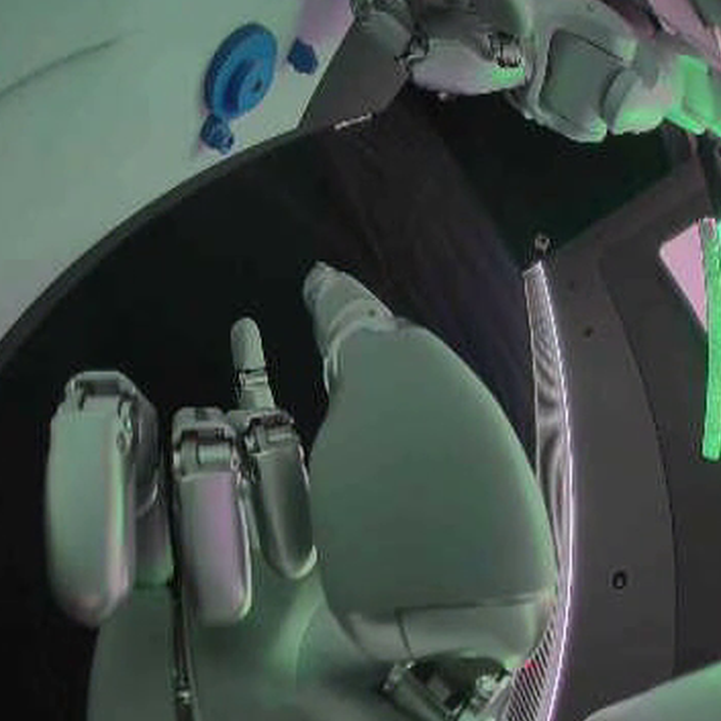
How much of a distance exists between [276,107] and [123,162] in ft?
0.559

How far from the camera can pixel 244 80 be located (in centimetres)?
13.3

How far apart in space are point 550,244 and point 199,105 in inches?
112.78

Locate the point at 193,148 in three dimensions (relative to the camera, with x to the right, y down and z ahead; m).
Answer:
(-0.123, -0.134, 0.162)

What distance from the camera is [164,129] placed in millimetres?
123

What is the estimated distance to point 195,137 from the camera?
156 millimetres

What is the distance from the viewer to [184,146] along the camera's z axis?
0.152m

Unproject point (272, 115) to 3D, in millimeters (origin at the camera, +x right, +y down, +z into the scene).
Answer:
(-82, -204, 232)

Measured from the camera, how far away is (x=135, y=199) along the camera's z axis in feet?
0.458

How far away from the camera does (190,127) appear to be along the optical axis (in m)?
0.145

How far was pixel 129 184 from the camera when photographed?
12.5 cm

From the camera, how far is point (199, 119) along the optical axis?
0.478ft

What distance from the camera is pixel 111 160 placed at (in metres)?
0.098

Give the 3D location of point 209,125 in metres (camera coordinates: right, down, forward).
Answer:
(-0.105, -0.141, 0.154)
